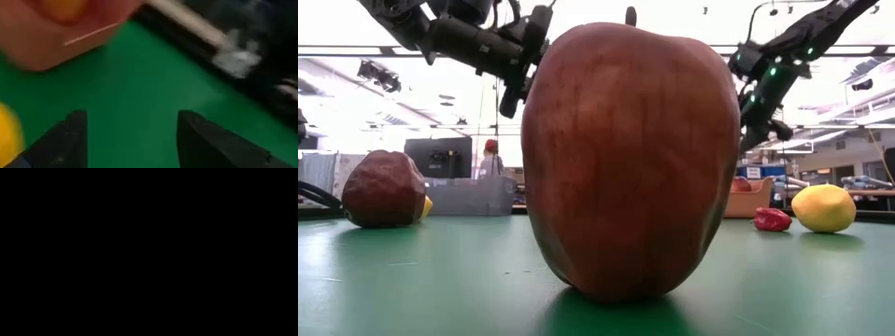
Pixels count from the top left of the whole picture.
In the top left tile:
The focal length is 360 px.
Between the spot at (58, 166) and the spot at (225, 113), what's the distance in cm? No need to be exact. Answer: 50
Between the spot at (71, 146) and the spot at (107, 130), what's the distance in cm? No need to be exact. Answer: 33
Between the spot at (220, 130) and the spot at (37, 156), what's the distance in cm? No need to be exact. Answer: 5
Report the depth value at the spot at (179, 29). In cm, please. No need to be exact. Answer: 65
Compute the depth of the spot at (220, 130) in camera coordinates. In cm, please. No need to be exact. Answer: 9
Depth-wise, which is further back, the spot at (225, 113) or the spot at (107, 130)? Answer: spot at (225, 113)
